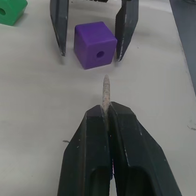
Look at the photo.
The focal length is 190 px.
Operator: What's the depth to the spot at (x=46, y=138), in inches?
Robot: 4.9 in.
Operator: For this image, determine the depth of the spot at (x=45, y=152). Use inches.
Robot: 4.7 in.
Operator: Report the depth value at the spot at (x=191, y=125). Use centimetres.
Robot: 15.2 cm.
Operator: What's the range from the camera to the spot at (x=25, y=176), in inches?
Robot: 4.3 in.
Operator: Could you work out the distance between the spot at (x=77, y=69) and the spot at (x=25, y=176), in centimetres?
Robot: 10.0 cm.
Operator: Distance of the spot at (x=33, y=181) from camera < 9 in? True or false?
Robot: True.
